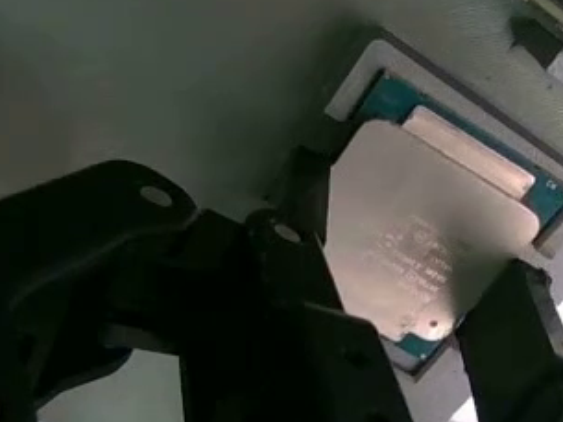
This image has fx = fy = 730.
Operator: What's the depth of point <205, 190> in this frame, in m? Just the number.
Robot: 0.165
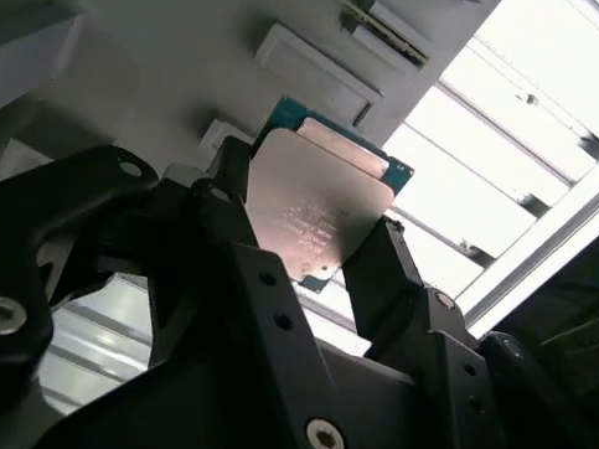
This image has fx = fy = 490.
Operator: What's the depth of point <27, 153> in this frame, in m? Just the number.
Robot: 0.188
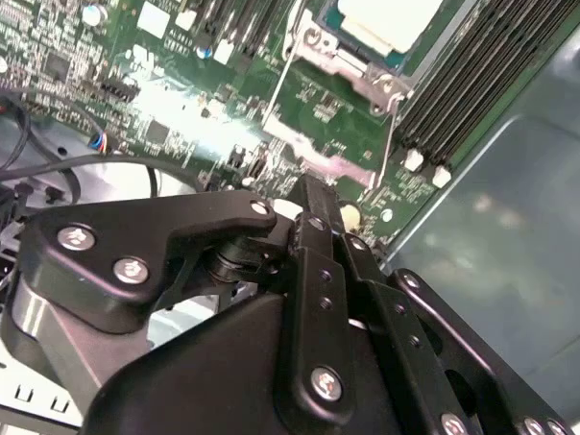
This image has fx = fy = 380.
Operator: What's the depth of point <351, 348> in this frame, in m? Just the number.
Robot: 0.074
